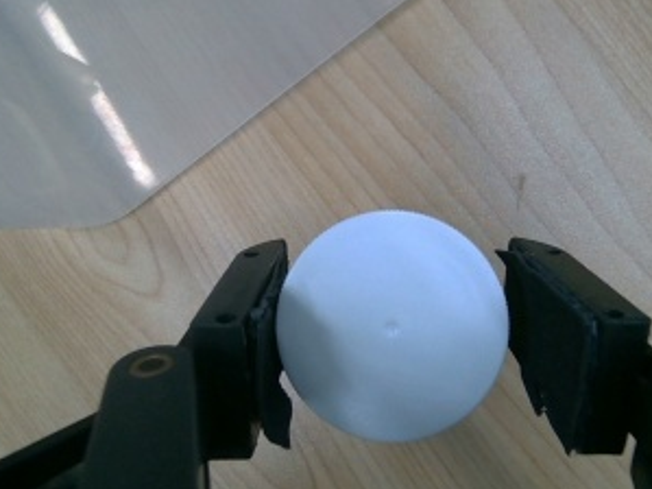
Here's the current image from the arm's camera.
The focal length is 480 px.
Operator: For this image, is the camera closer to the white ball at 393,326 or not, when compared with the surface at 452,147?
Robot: yes
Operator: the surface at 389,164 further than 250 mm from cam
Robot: no
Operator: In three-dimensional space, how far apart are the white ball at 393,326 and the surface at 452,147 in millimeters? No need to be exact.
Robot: Estimated: 79 mm.
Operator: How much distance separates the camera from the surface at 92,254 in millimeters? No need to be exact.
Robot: Its depth is about 143 mm.
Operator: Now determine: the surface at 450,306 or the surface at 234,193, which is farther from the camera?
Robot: That's the surface at 234,193.
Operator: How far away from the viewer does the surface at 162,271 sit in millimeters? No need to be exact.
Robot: About 141 mm.
